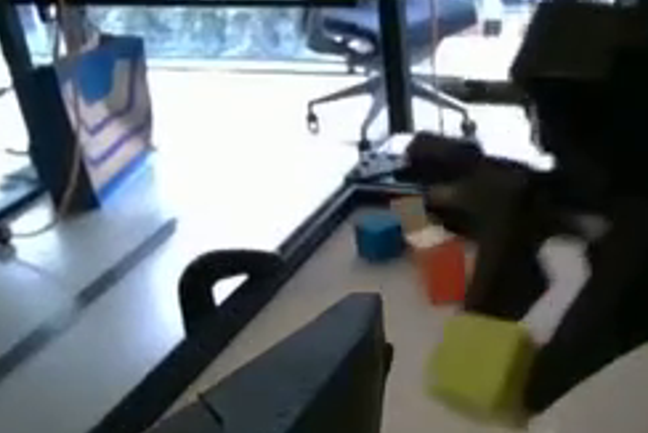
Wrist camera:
Q: teleop here, will the yellow cube at (482, 357) fit between the pads at 7 cm open? Answer in JSON.
A: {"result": true}
